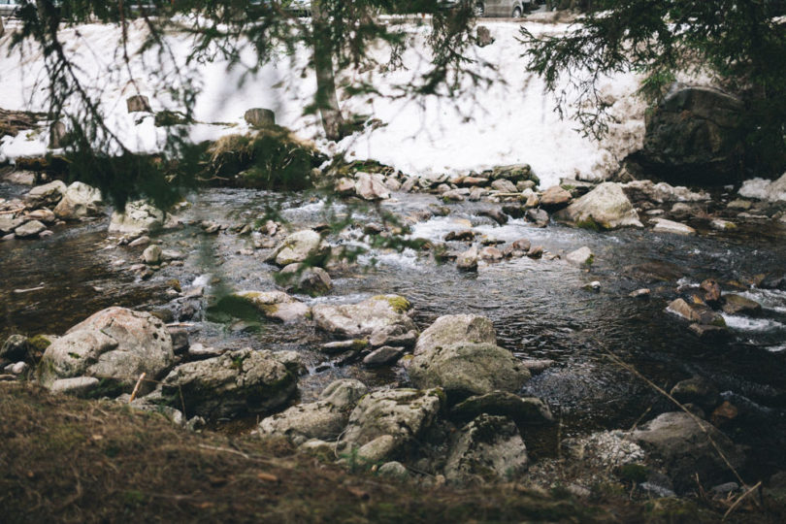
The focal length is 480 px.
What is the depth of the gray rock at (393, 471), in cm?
314.8
